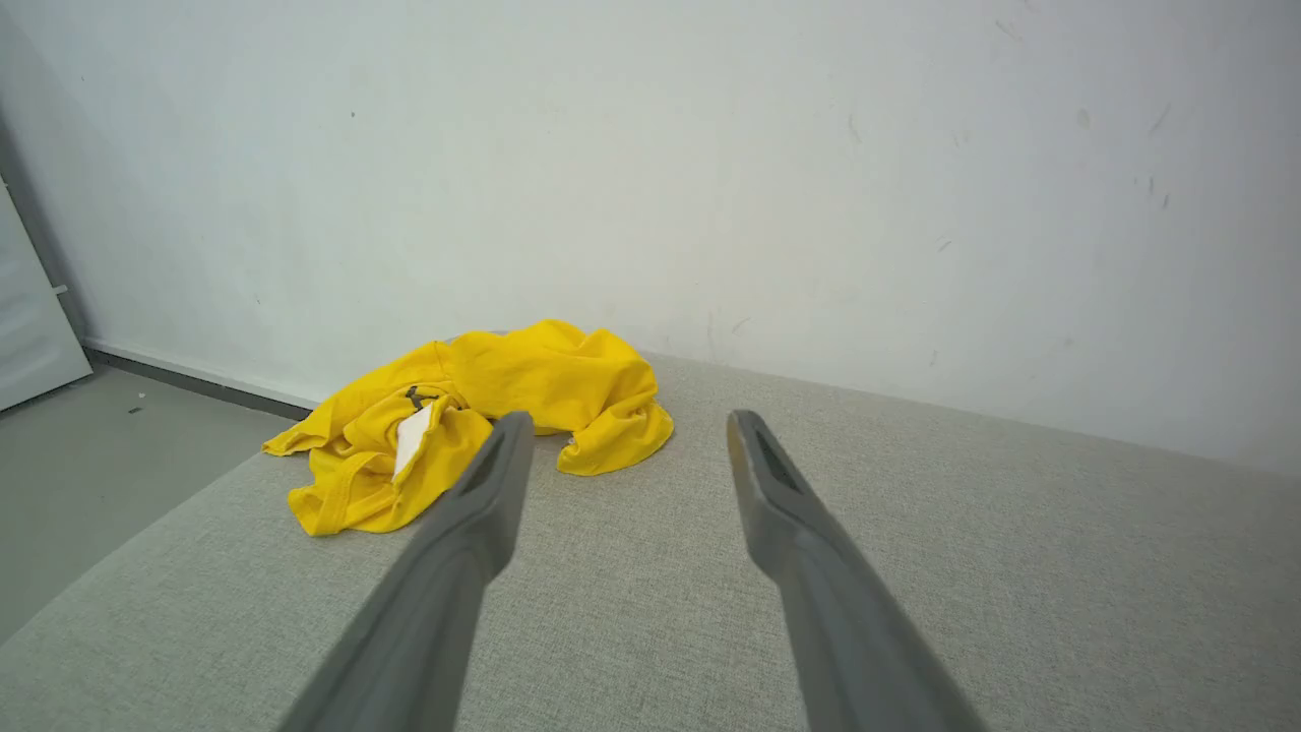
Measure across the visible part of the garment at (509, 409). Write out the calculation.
Physical size ≈ 23.4 cm
Endpoints: (309, 464), (652, 371)
Size in the image = √((652 − 309)² + (464 − 371)²) = 355 px
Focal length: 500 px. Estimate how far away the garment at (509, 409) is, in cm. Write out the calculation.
Depth = focal length × physical size ÷ size in the image = 500 × 23.4 ÷ 355 = 33.0 cm
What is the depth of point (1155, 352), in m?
0.48
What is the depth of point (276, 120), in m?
0.68
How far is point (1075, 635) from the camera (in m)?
0.23
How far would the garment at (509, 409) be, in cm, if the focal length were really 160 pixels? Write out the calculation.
Depth = focal length × physical size ÷ size in the image = 160 × 23.4 ÷ 355 = 10.5 cm
